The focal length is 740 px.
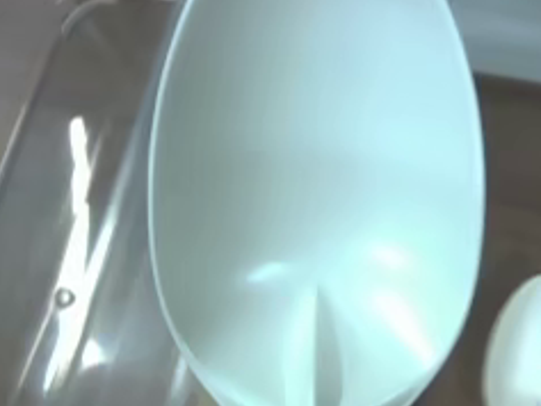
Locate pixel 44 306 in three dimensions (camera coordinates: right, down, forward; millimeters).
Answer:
(-98, 46, 325)

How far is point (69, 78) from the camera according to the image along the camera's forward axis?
35.5cm

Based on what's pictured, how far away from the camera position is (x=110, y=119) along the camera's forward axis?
13.51 inches

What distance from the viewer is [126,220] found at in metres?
0.327

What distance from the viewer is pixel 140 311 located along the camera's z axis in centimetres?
31.4

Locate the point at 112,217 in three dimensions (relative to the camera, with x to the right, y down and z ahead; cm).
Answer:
(-6.8, 0.7, 32.9)

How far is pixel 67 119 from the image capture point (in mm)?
349

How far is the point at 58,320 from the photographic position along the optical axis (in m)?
0.322

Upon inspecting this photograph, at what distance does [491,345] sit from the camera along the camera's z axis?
10.38 inches

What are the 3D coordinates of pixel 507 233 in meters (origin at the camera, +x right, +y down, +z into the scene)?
(0.093, 0.012, 0.284)

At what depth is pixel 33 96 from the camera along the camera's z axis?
1.174ft

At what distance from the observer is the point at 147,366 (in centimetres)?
30.6
